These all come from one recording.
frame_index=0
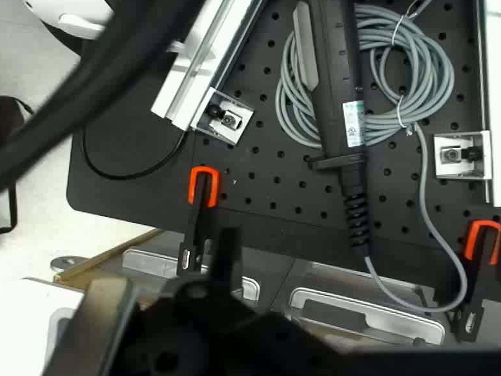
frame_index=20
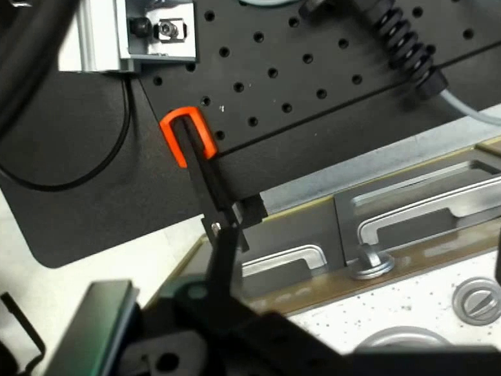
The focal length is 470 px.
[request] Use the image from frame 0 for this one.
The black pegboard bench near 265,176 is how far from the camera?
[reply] Estimated at 18.1in.
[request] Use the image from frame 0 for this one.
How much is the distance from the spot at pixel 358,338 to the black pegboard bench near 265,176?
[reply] Approximately 13.3in.
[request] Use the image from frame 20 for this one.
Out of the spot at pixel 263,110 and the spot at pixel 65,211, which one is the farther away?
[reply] the spot at pixel 65,211
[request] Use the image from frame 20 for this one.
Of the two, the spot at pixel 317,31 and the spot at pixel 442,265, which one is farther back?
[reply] It's the spot at pixel 442,265.
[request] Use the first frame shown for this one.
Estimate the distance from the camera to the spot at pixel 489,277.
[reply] I'd estimate 15.4in.
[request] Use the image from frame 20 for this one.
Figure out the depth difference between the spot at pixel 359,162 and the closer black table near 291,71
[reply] The spot at pixel 359,162 is 27.9in farther back.
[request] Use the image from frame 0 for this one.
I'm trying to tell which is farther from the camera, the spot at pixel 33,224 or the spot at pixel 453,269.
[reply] The spot at pixel 33,224, by depth.
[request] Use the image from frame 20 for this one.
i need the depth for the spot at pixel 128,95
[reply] 13.4in, roughly.
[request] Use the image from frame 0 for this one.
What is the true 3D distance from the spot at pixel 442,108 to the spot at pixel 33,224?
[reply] roughly 53.7in
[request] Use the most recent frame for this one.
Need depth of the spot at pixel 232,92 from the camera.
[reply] It's roughly 12.8in from the lens.
